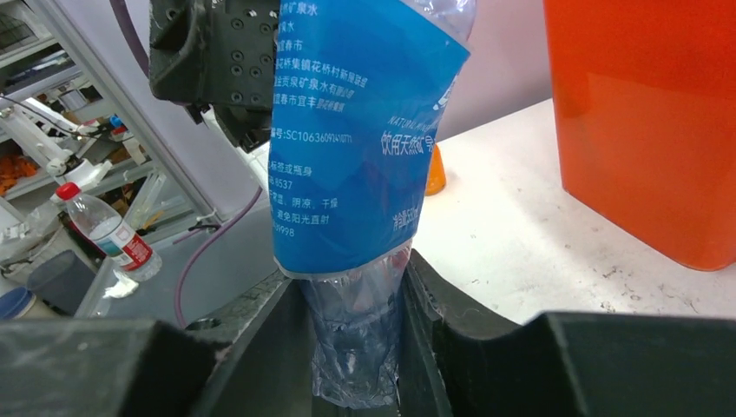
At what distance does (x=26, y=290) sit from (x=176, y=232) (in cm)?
208.0

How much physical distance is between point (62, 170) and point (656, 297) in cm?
151.4

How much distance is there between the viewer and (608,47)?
14.47 inches

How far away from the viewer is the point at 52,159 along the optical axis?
3.893ft

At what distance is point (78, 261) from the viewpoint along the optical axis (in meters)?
2.31

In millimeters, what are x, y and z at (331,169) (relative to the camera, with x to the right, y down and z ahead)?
(-8, -9, 86)

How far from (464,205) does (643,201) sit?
24.6 cm

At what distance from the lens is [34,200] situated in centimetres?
240.0

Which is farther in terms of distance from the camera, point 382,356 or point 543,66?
point 543,66

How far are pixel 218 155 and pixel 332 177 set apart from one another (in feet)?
2.40

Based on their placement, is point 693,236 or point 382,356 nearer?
point 382,356

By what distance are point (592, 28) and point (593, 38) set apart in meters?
0.01

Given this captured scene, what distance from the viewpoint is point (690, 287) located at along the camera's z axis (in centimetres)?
40.7

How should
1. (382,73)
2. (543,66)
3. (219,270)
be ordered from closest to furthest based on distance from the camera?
(382,73), (219,270), (543,66)

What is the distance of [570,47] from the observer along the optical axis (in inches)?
16.35

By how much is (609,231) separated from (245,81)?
1.627 ft

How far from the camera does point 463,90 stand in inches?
30.47

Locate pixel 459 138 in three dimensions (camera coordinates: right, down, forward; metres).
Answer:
(0.193, -0.142, 0.773)

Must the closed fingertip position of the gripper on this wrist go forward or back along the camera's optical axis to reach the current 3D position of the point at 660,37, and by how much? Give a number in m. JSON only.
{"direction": "forward", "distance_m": 0.167}

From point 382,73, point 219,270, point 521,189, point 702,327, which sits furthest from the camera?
point 219,270

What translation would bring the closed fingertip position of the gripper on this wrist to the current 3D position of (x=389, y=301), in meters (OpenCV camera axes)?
(0.010, 0.008, -0.042)

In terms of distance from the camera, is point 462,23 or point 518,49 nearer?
point 462,23

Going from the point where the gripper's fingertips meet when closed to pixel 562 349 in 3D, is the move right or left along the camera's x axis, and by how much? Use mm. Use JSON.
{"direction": "right", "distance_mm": 21}

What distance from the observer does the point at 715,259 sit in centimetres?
40.0

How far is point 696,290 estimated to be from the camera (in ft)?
1.32

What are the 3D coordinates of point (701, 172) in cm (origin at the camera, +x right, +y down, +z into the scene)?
(31.5, -3.3, 34.9)

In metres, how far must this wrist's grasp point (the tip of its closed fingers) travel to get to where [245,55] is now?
0.13
